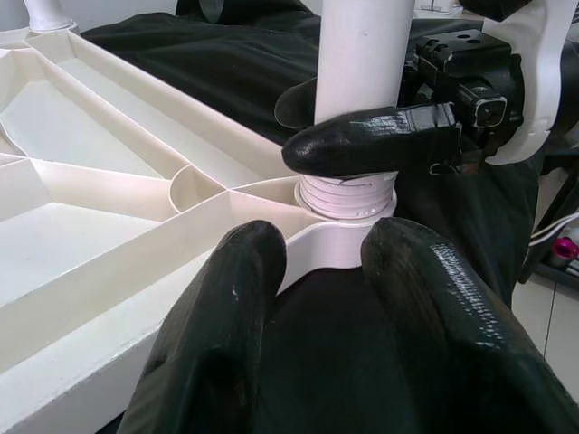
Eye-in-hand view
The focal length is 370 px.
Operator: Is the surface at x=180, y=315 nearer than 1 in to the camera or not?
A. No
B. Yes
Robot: A
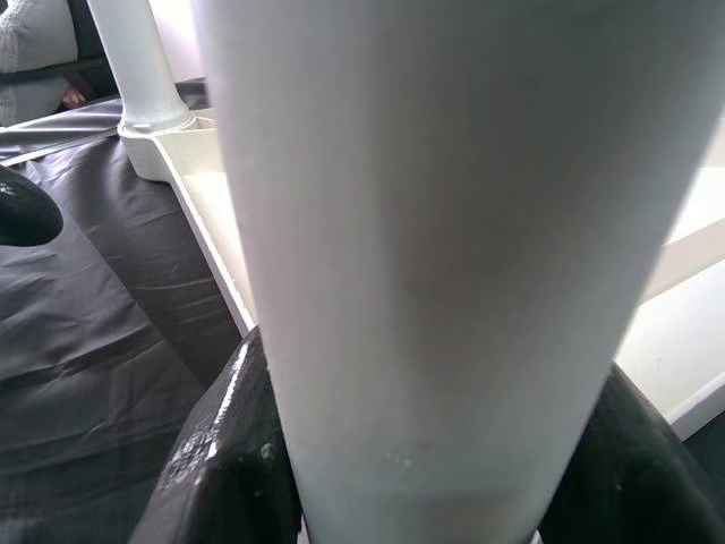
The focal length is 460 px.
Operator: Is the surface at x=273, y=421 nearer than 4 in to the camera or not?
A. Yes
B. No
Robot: A
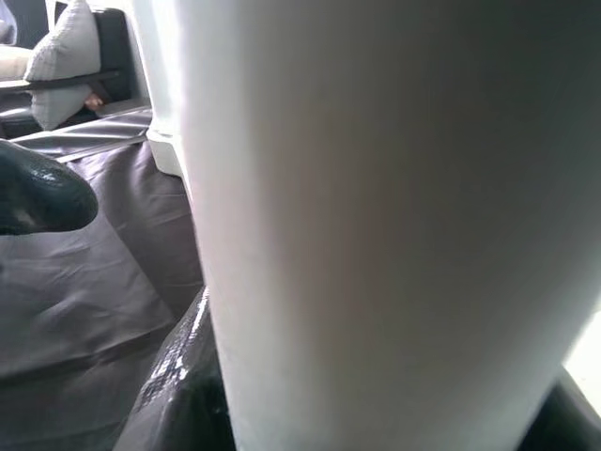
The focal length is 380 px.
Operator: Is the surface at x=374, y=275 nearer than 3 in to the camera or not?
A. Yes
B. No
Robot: A
